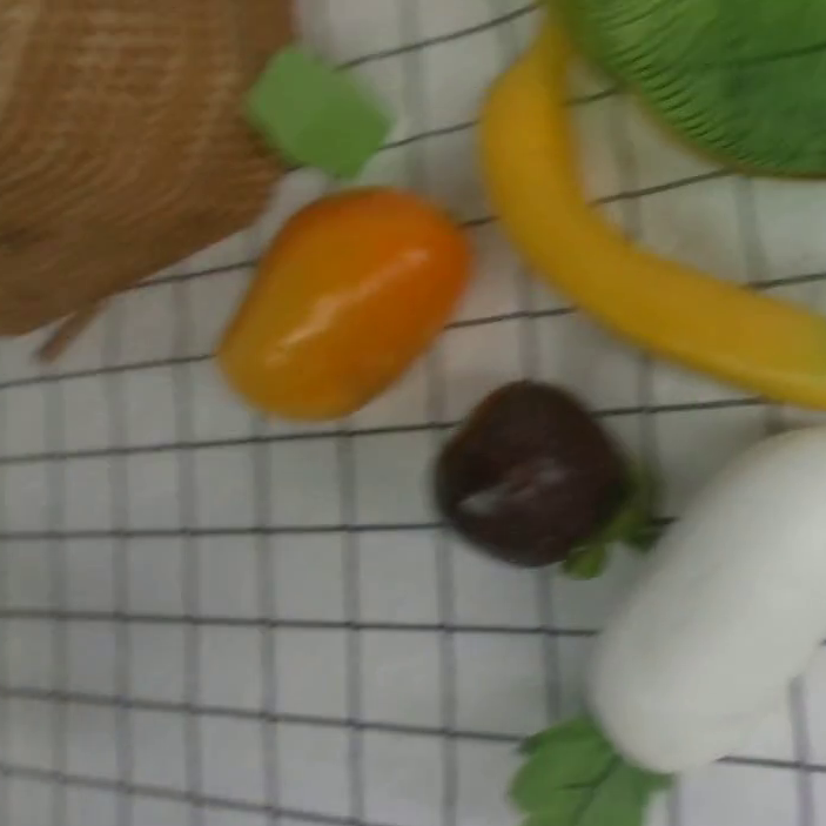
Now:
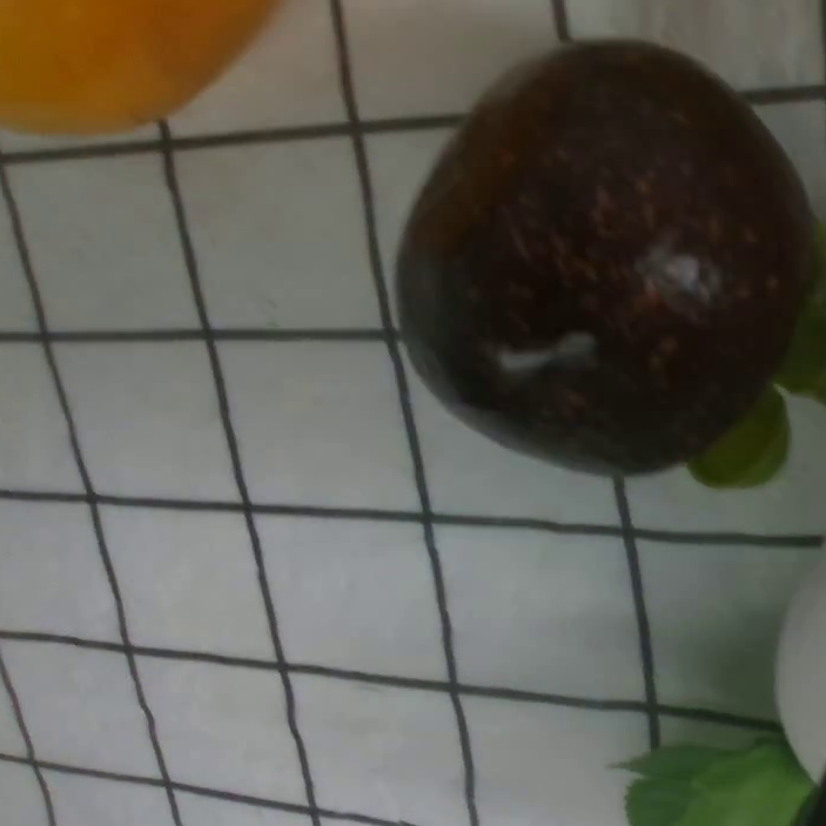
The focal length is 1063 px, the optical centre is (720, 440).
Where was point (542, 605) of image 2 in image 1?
[498, 678]
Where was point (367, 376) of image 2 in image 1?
[425, 548]
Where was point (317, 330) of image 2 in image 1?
[405, 523]
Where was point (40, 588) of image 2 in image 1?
[228, 681]
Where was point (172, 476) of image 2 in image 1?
[317, 607]
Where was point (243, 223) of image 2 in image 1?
[378, 469]
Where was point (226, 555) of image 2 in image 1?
[336, 653]
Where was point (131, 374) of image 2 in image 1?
[307, 549]
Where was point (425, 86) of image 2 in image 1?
[470, 404]
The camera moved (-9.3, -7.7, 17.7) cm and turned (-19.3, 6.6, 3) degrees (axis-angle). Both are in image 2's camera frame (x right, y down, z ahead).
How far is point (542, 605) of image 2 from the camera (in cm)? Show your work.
In image 1: (498, 678)
Lens distortion: small
Corrected for the turn = (498, 678) rotated by (19.3, -6.6, -3) degrees = (375, 332)
Disparity in y = 332 − 605 = -273 px
Pixels from centre = 332 − 440 = -108 px
Depth = (focal length × move down − pixels from centre × move ahead) ÷ disparity = (1063 × (-7.7) − (-108) × 17.7) ÷ (-273) = (-8185.1 − (-1911.6)) ÷ (-273) = -6273.5 ÷ (-273) = 23.0 cm
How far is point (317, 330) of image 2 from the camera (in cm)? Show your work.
In image 1: (405, 523)
Lens distortion: small
Corrected for the turn = (405, 523) rotated by (19.3, -6.6, -3) degrees = (249, 175)
Disparity in y = 175 − 330 = -155 px
Pixels from centre = 175 − 440 = -265 px
Depth = (focal length × move down − pixels from centre × move ahead) ÷ disparity = (1063 × (-7.7) − (-265) × 17.7) ÷ (-155) = (-8185.1 − (-4690.5)) ÷ (-155) = -3494.6 ÷ (-155) = 22.5 cm
